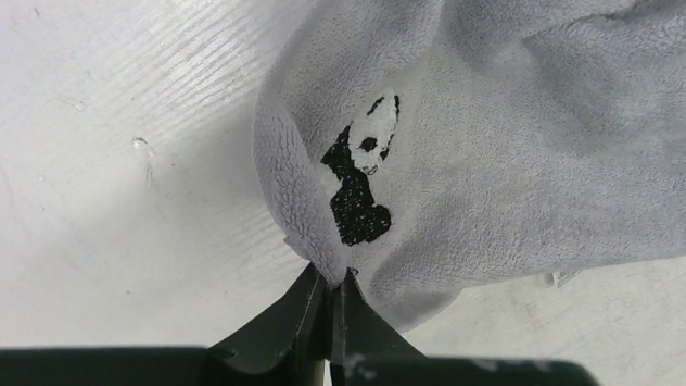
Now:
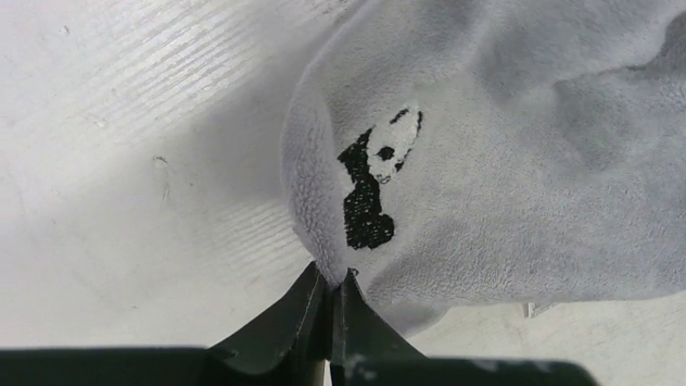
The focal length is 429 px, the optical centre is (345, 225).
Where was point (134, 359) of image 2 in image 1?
on the gripper
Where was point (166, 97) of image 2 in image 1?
[141, 76]
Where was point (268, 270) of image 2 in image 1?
[258, 250]
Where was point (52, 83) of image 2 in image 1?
[28, 67]
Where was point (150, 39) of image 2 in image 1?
[119, 17]
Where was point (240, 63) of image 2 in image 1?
[211, 36]
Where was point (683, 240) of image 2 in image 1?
out of view
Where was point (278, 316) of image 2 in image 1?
on the gripper
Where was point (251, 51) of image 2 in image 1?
[221, 23]
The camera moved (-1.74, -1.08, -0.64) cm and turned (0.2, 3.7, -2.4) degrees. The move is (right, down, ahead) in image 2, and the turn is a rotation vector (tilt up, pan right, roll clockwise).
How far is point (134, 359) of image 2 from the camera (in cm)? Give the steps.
Same point in image 1: it moves with the camera, so can't triangulate
Depth ~ 3.3 cm
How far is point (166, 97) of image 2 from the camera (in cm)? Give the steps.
Same point in image 1: (141, 76)
Lens distortion: small
Without the rotation = (141, 76) rotated by (-0.2, -3.7, 2.4) degrees = (113, 63)
Shift in x = 113 - 166 = -53 px
Pixels from centre = 113 - 345 = -232 px
Depth = (focal length * move right - pixels from centre * move ahead) / shift = (429 * (-1.74) - (-232) * (-0.64)) / (-53) = (-746.46 - 148.48) / (-53) = -894.94 / (-53) = 16.9 cm
